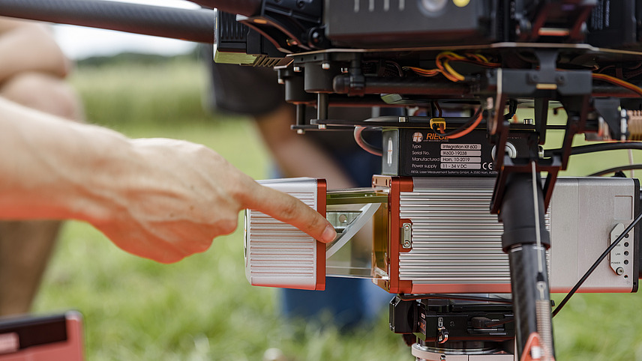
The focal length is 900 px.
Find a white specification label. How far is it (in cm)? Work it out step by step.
Position in the image: (461, 147)
Opposite edges: (441, 146), (481, 147)
Apparent span = √((481 - 441)² + (147 - 146)²) = 40 px
True span ≈ 3.4 cm
Depth = focal length × true span / apparent span = 900 × 3.4 / 40 = 76.5 cm
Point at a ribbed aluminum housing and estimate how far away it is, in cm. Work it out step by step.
Position in the image: (281, 243)
Opposite edges: (275, 286), (291, 179)
Apparent span = √((291 - 275)² + (286 - 179)²) = 108 px
True span ≈ 9.2 cm
Depth = focal length × true span / apparent span = 900 × 9.2 / 108 = 76.7 cm
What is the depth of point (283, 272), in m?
0.760
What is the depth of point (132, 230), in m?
0.651
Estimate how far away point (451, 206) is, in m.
0.760
